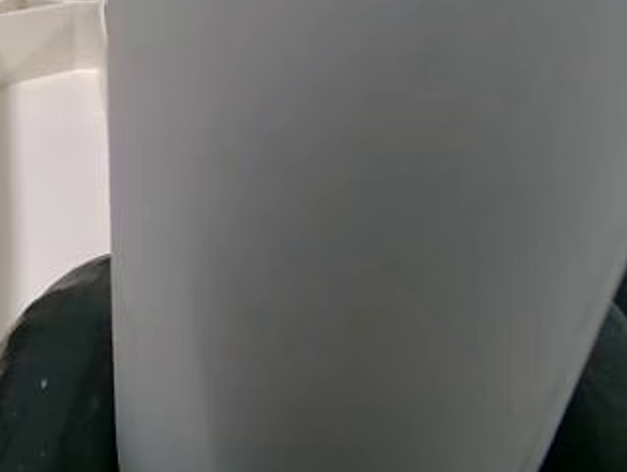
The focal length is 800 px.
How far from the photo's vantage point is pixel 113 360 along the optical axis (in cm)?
6.5

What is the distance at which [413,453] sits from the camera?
0.182 feet

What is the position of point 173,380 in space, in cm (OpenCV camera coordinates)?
(-1.0, 1.0, 5.5)

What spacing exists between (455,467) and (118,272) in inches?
1.06

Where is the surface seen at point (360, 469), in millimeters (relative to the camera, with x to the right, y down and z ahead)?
(3, 16, 55)

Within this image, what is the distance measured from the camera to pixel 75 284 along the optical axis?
0.07 metres

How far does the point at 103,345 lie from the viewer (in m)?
0.07

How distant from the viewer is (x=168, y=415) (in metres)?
0.06

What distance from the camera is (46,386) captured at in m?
0.06

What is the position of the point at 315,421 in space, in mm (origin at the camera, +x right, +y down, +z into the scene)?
(0, 12, 54)

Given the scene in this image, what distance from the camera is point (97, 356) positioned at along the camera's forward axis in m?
0.06

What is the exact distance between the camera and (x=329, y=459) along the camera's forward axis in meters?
0.06

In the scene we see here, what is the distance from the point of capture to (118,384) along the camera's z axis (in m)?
0.06
